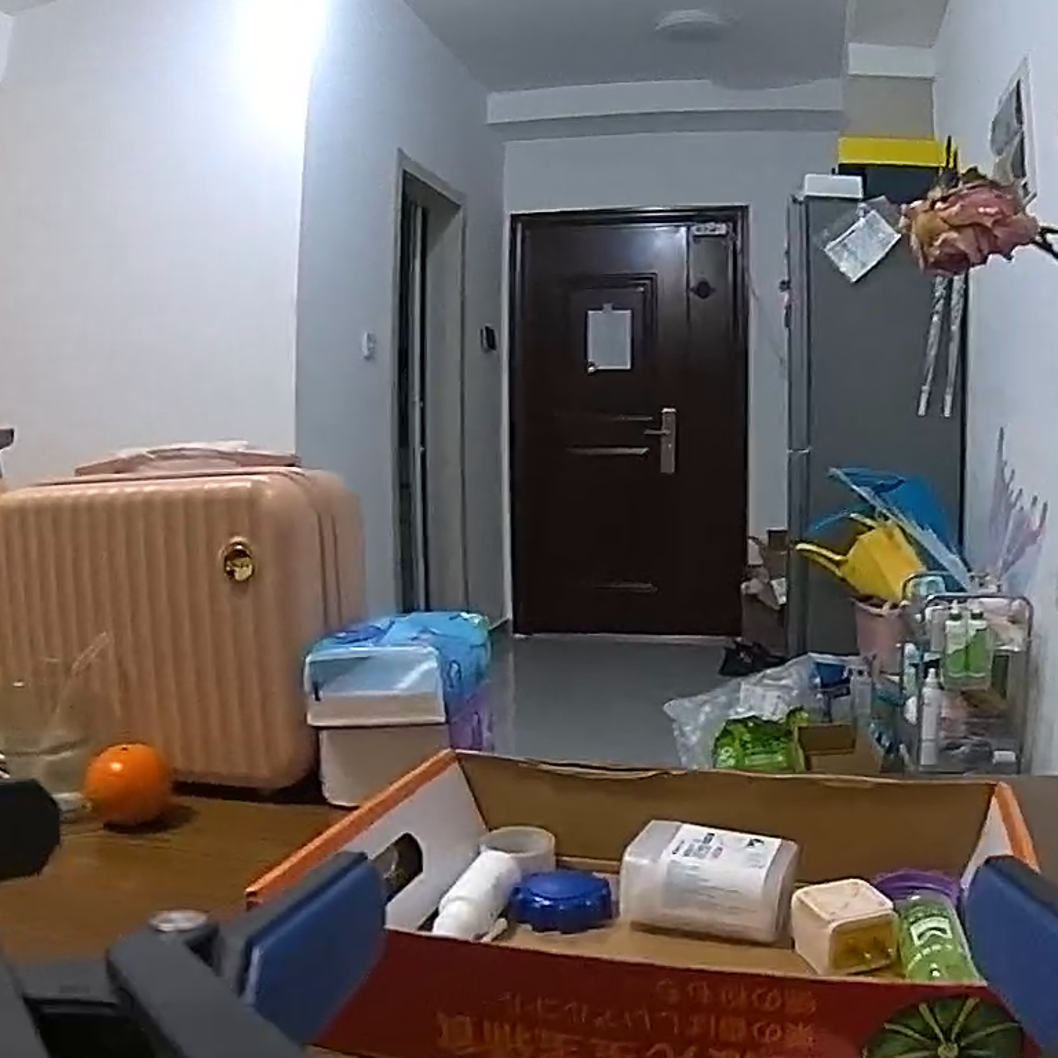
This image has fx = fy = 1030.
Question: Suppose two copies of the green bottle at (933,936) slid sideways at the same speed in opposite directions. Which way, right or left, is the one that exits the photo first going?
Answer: Right

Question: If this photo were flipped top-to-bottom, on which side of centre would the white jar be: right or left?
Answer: Right

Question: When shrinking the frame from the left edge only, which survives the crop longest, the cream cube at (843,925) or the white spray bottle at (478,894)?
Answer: The cream cube

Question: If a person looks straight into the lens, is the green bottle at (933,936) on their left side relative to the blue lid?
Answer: Yes

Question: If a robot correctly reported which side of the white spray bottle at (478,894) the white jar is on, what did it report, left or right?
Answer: Right

